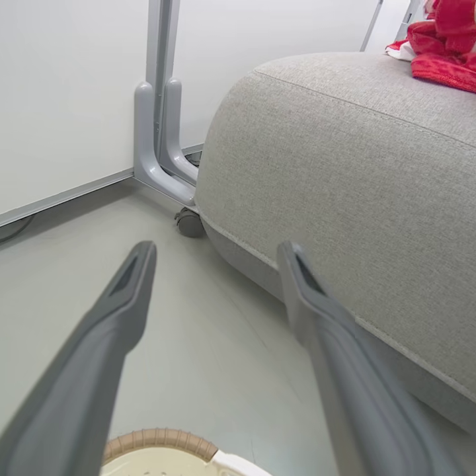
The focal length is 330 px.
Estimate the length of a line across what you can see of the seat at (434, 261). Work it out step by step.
Real size ≈ 32.1 cm
Endpoints: (409, 385), (469, 93)
Size in pixels = √((469 - 409)² + (385 - 93)²) = 298 px
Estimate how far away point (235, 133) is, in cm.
40.3
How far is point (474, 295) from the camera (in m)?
0.28
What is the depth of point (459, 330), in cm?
30.1
